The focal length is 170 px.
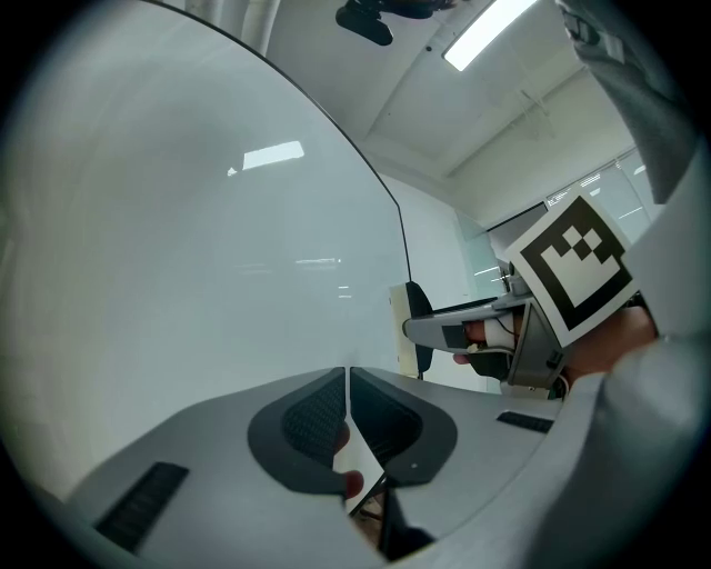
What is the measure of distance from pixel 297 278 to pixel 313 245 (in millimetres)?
59

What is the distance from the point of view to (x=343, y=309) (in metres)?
0.257

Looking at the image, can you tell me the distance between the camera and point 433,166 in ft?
7.568

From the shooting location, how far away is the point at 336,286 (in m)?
0.251

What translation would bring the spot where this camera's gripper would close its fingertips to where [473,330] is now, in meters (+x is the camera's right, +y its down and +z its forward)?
(0.094, -0.014, 0.015)

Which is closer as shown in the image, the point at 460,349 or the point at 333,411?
the point at 333,411

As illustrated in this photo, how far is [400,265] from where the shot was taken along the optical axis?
58.8cm

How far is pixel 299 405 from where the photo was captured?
0.201 ft

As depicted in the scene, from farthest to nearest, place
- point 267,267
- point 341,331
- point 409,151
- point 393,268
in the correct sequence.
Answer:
point 409,151 > point 393,268 > point 341,331 > point 267,267

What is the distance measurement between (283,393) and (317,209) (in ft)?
0.802

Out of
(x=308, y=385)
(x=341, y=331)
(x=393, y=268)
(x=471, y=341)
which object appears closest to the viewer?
(x=308, y=385)

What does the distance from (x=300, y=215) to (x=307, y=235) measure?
2.9 cm

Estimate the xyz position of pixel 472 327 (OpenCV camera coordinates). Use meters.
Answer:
(0.101, 0.037, 0.125)

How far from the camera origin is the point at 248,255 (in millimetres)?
143

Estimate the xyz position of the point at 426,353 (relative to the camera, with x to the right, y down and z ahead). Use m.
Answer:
(0.081, 0.080, 0.177)

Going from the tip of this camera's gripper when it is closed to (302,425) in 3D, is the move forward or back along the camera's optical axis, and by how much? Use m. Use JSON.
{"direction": "back", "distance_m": 0.050}

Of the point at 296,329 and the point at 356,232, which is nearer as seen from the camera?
the point at 296,329

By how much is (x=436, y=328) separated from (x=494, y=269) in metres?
2.810

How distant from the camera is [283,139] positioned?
197 mm

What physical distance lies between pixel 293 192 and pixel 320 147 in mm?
170

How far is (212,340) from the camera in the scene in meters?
0.104

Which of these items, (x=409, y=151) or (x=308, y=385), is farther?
(x=409, y=151)

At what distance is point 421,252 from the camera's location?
1.342 m

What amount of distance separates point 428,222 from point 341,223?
1.519 metres

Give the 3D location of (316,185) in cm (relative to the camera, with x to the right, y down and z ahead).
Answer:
(-6.5, -16.5, 24.9)

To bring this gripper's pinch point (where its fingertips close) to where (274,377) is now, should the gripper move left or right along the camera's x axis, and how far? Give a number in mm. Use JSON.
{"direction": "left", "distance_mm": 86}

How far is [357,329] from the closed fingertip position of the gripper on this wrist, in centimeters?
17.0
